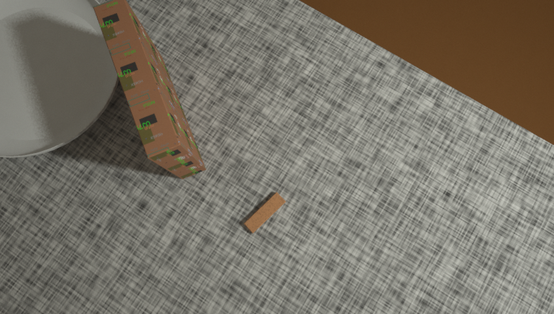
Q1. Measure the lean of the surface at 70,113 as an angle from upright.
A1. ~90°

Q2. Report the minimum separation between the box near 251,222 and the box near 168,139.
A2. ~0.088 m

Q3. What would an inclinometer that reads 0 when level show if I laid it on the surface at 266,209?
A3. ~0°

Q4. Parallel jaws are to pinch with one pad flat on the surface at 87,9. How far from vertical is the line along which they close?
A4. ~30°

